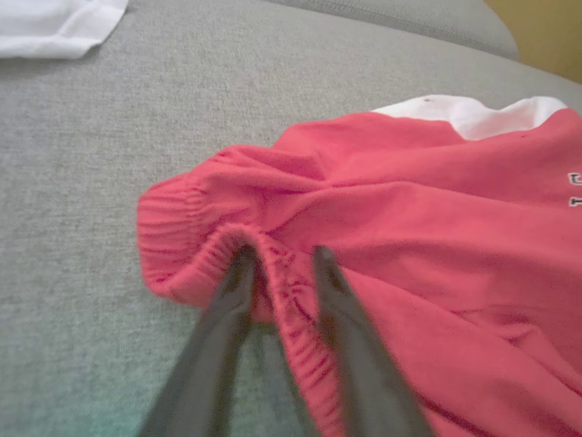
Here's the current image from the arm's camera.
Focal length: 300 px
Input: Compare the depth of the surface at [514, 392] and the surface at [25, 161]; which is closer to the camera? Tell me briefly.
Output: The surface at [514, 392].
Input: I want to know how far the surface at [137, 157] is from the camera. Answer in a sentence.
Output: I'd say 0.118 m.
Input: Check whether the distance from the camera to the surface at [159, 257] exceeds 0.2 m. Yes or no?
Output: no
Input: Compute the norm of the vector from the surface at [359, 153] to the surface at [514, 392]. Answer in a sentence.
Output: I'd say 0.101 m.
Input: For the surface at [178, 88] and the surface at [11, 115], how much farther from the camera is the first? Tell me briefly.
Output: By about 0.034 m.
